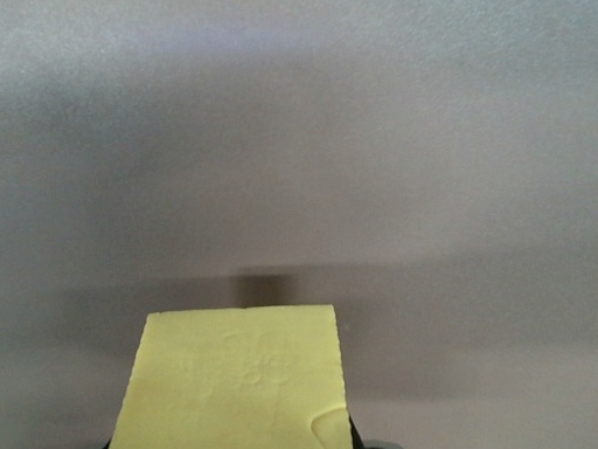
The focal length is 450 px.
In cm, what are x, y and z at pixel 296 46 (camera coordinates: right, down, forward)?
(-0.1, -6.0, 15.6)

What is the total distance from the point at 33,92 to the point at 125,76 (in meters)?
0.04

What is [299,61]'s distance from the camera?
0.16 m

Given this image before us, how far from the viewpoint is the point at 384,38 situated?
15.3 cm

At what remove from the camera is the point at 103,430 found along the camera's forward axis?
0.747 ft

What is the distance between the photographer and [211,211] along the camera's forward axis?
179mm

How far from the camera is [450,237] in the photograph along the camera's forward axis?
0.585ft

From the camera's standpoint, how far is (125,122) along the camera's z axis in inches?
6.59

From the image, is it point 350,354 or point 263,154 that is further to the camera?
point 350,354

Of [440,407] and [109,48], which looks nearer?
[109,48]

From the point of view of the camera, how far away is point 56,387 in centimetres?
21.8

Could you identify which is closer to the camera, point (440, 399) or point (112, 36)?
point (112, 36)

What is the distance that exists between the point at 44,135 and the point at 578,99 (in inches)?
7.56

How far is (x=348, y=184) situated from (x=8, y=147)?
134 mm

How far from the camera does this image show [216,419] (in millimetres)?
114

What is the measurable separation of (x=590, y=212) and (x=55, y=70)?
0.665ft

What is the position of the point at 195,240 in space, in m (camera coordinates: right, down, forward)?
(-0.043, 0.007, 0.184)
